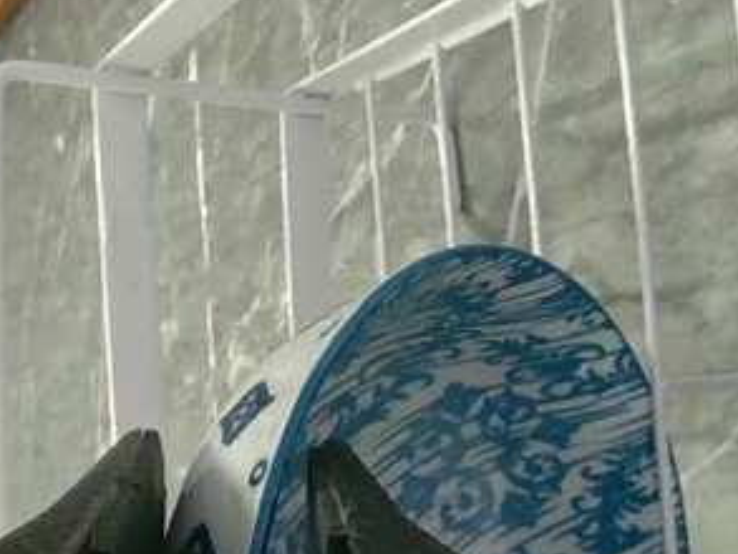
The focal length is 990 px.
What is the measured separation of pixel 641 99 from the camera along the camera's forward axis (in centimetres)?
25.1

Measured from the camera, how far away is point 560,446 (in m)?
0.194

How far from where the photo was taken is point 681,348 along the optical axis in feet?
0.791

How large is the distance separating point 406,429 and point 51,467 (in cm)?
48.4

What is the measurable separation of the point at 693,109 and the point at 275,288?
0.191m

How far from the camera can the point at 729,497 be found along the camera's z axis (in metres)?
0.230

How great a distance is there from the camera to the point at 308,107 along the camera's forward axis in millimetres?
277

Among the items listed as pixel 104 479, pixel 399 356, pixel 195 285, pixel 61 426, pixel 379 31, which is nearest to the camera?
pixel 104 479

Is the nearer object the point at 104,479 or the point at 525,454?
the point at 104,479

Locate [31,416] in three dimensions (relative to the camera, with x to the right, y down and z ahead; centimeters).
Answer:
(-22.5, 9.3, 63.9)

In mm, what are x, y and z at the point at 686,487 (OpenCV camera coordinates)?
(75, 50, 239)

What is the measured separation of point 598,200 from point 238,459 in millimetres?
158

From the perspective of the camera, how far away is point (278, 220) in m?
0.389

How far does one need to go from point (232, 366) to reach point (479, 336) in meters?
0.245

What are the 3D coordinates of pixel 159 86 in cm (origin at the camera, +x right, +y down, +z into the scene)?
(-5.3, -4.7, 24.7)

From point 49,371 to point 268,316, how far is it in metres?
0.272

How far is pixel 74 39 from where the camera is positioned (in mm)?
568

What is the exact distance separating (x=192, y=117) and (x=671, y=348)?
26.9 centimetres

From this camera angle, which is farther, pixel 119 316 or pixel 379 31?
pixel 379 31

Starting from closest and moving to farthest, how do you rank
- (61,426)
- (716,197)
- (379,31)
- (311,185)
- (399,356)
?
(399,356)
(716,197)
(311,185)
(379,31)
(61,426)

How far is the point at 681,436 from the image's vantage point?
0.241 metres

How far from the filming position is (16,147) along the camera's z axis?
0.663 m

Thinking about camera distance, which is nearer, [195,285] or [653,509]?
[653,509]
